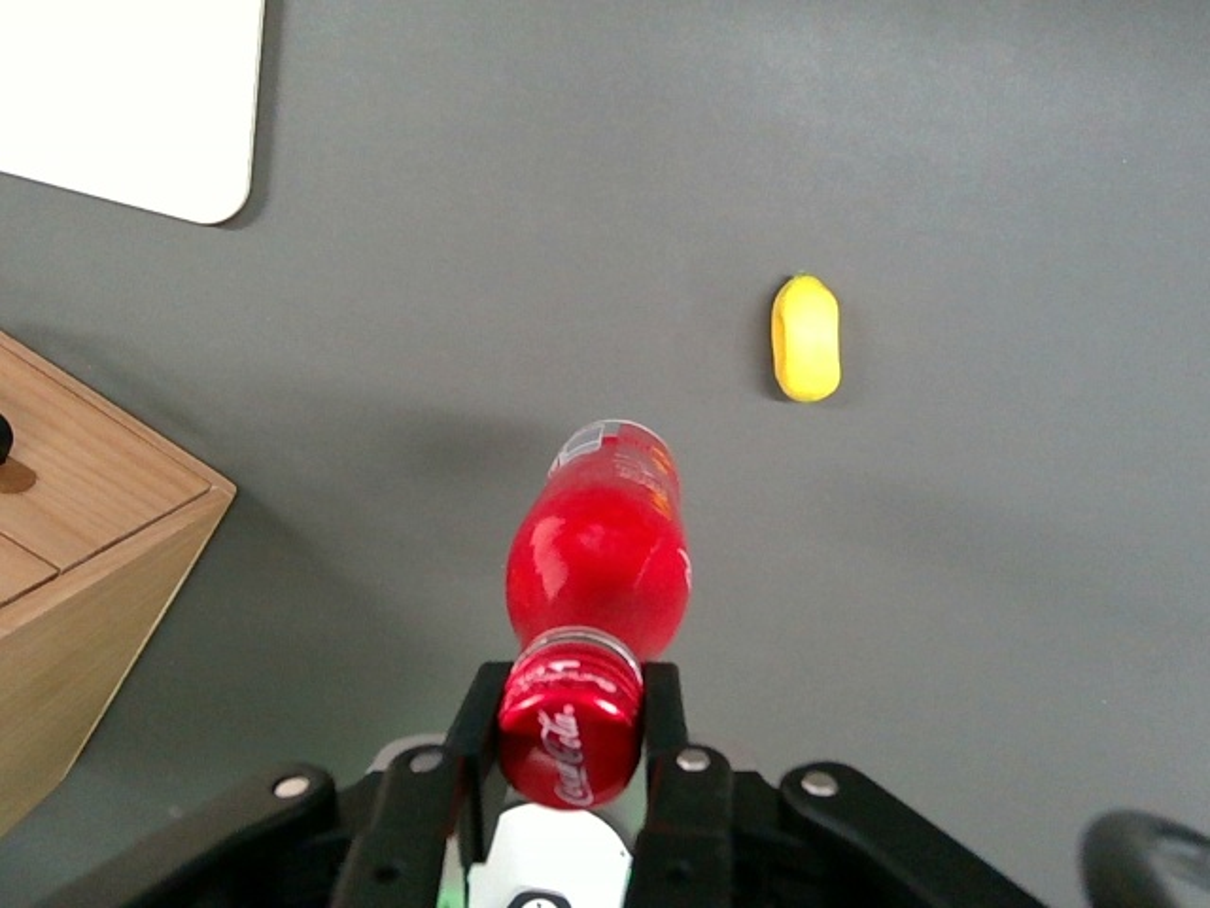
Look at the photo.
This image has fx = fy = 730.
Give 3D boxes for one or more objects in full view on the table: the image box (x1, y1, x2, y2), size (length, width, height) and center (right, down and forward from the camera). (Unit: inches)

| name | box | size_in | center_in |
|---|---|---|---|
| yellow toy lemon | [771, 274, 841, 403] | [3.1, 1.7, 1.9] | [5.3, -3.2, 19.5] |

